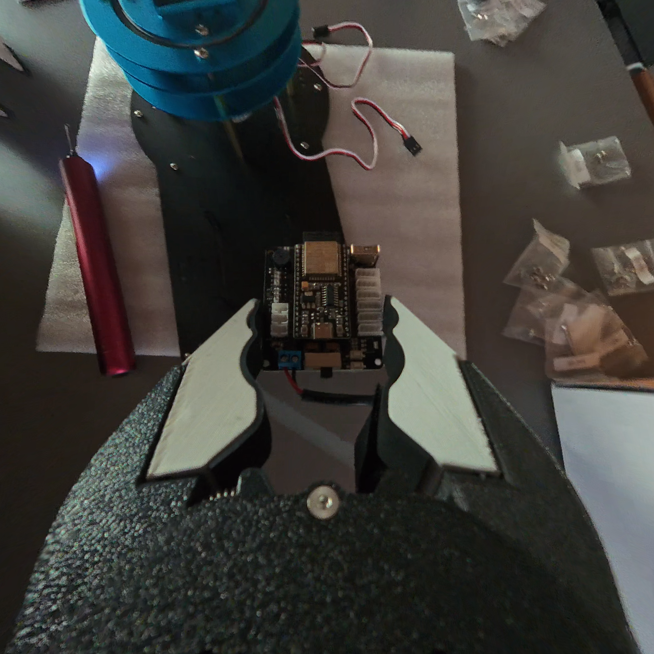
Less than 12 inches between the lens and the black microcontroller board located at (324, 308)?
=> yes
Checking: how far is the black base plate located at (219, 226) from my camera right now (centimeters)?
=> 20.7 centimeters
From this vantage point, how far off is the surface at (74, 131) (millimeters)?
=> 228 millimeters
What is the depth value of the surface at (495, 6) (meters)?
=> 0.258 meters
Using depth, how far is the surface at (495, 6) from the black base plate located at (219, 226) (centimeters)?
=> 33.3 centimeters
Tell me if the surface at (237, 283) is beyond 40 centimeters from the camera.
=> no
